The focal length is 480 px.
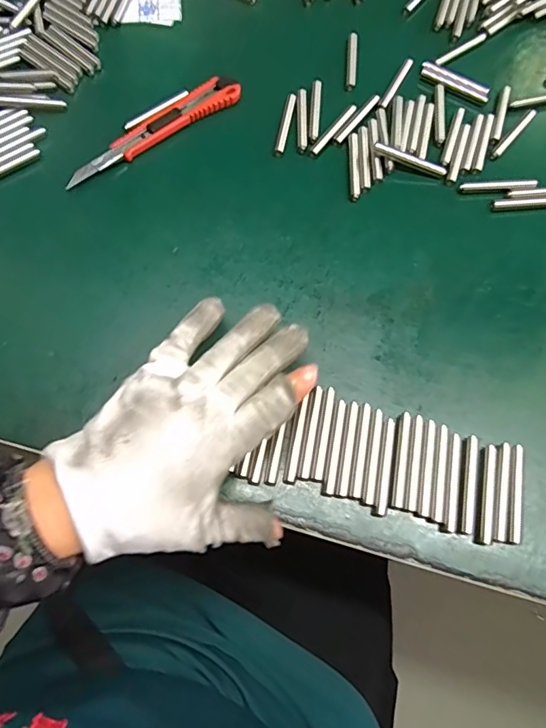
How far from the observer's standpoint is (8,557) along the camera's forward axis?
0.737ft

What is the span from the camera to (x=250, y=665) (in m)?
0.397

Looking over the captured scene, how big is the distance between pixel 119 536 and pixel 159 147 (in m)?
0.288

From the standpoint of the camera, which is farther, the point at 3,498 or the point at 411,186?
the point at 411,186

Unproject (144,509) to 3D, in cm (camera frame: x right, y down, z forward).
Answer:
(-6.4, 7.2, 24.0)

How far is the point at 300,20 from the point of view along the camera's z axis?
0.427 metres

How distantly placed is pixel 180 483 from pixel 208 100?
302 millimetres

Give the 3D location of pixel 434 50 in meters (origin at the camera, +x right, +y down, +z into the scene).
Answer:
(0.140, -0.271, 0.419)

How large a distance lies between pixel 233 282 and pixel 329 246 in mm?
75

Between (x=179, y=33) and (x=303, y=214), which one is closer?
(x=303, y=214)

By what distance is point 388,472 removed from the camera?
0.956 feet

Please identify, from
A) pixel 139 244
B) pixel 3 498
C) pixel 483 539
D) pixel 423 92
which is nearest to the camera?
pixel 3 498

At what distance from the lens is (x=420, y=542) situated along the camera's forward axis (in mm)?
282

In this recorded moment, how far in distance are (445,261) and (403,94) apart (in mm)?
156

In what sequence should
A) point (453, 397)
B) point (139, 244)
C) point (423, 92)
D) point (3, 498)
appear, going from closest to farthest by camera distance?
1. point (3, 498)
2. point (453, 397)
3. point (139, 244)
4. point (423, 92)

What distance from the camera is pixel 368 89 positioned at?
397mm

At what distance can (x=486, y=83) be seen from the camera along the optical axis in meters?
0.406

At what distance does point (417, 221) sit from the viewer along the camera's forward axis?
0.361 m

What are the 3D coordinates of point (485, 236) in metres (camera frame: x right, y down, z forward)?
(0.158, -0.095, 0.360)

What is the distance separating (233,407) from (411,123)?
279 mm

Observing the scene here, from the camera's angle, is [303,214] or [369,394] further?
[303,214]

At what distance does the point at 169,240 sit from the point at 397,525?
0.245 meters

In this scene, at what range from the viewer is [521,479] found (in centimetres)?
29.3
